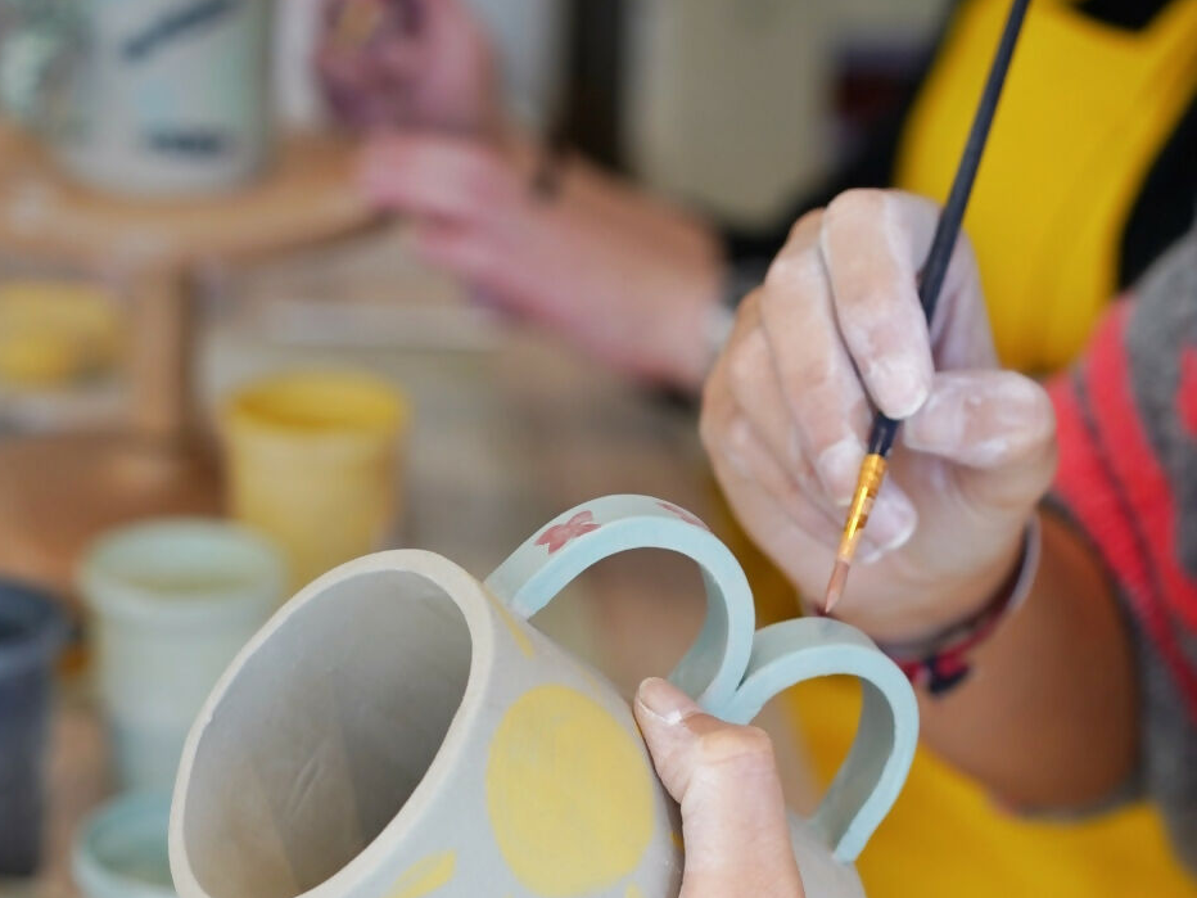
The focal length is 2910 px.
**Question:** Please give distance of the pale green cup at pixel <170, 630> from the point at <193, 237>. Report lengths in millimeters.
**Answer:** About 181 mm.

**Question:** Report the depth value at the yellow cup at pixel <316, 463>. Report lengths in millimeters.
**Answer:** About 897 mm.

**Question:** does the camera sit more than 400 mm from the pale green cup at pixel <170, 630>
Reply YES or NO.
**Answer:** YES.

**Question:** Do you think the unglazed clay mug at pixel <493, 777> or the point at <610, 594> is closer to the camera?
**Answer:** The unglazed clay mug at pixel <493, 777>.

